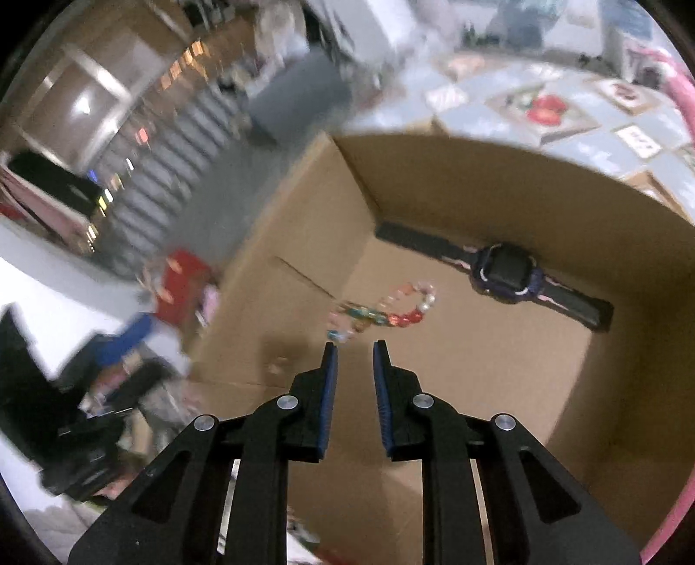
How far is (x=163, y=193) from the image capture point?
1.83m

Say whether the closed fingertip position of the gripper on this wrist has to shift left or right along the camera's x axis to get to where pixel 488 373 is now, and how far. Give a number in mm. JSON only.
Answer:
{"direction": "right", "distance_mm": 98}

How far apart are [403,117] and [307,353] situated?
334 millimetres

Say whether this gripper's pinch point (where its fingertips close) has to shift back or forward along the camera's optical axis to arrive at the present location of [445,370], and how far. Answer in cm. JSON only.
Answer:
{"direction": "forward", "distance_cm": 6.1}

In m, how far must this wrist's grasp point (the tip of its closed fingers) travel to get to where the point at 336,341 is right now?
0.12

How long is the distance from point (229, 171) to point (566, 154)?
195.0 cm

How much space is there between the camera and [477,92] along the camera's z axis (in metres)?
0.28

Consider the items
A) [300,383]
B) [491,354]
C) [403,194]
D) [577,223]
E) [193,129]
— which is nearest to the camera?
[300,383]

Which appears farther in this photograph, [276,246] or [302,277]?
[302,277]

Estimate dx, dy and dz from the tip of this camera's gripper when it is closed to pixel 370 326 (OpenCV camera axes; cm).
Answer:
(1.2, -0.1, 10.6)

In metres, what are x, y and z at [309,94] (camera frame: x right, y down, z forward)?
(-0.261, -1.076, 1.208)

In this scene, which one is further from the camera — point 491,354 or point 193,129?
point 193,129

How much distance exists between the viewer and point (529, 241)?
17.1cm

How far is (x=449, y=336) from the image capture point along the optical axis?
0.20m

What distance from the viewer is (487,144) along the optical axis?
0.410 ft

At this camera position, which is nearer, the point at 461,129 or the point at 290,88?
the point at 461,129

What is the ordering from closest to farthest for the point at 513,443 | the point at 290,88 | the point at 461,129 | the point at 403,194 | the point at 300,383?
the point at 513,443 → the point at 300,383 → the point at 403,194 → the point at 461,129 → the point at 290,88

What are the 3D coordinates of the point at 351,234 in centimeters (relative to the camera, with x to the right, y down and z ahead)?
(-0.4, -4.8, 25.1)

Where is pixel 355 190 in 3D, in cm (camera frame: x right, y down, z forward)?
(0.0, -8.7, 23.4)

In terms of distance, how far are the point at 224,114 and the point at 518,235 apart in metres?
2.60

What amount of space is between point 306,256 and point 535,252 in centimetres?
18.8

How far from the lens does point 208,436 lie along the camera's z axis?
0.06 meters

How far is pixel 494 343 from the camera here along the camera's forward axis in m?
0.18

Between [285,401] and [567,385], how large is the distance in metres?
0.19

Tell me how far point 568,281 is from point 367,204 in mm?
197

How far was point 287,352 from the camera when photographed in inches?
9.46

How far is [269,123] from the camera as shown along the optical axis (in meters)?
1.22
